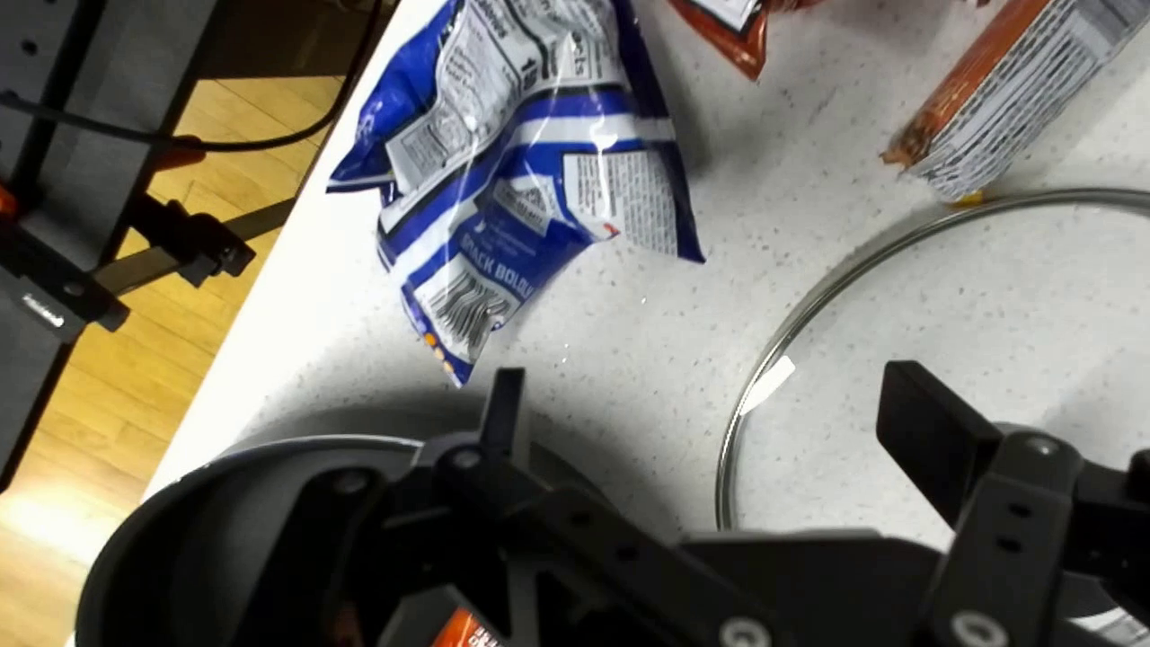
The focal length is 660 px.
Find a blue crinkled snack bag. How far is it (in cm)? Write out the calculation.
Pixel: (538, 171)
Edges: (376, 229), (659, 84)
Apparent size = √((659 - 376)² + (229 - 84)²) = 318 px
Actual size ≈ 12.5 cm
Depth = focal length × actual size / apparent size = 660 × 12.5 / 318 = 25.9 cm
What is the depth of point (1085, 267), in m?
0.29
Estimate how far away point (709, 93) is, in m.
0.27
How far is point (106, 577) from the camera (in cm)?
30.9
